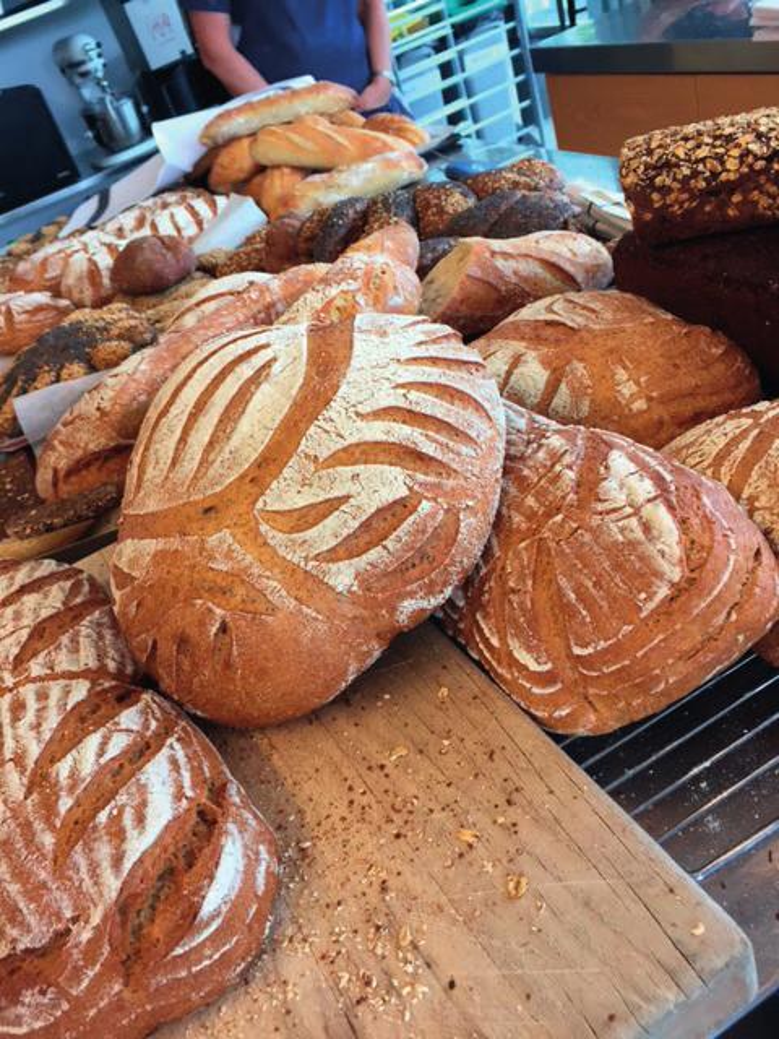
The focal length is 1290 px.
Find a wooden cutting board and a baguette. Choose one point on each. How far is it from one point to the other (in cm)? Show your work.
Wooden cutting board: pixel (460, 880), depth ≈ 76.7 cm
Baguette: pixel (140, 380), depth ≈ 103.6 cm
Difference in the image plane ≈ 40.5 cm
Depth difference = 103.6 - 76.7 = 26.9 cm
Total distance = √(difference in the image plane² + depth difference²) = √(40.5² + 26.9²) = 48.6 cm
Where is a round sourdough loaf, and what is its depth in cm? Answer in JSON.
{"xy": [304, 508], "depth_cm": 81.8}
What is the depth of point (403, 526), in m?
0.816
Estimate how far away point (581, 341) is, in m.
0.995
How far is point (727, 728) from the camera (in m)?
0.836
